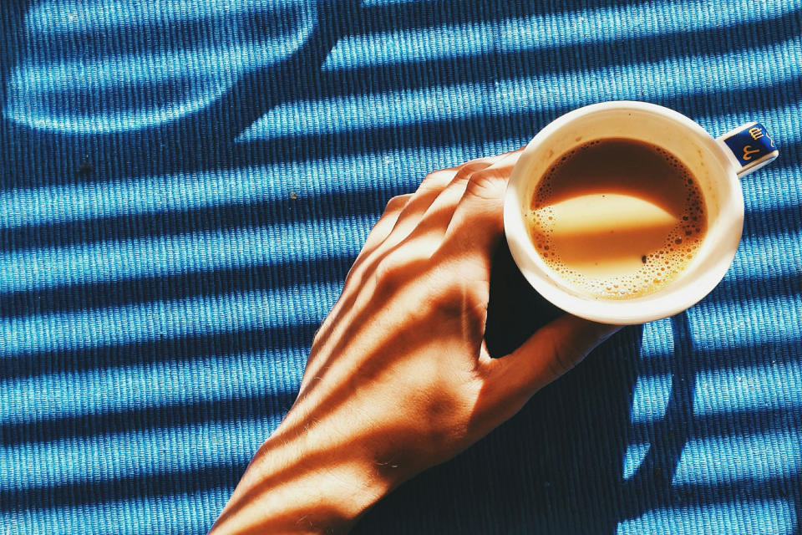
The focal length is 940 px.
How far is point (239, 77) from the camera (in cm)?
47.8
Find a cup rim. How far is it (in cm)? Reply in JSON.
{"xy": [634, 304], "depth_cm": 33.7}
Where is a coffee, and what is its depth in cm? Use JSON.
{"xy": [617, 218], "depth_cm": 37.7}
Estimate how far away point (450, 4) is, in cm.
47.2
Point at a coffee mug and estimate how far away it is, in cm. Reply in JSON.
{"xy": [669, 138], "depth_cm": 35.9}
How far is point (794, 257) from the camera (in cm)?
45.4
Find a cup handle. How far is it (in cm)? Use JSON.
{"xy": [748, 147], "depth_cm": 33.5}
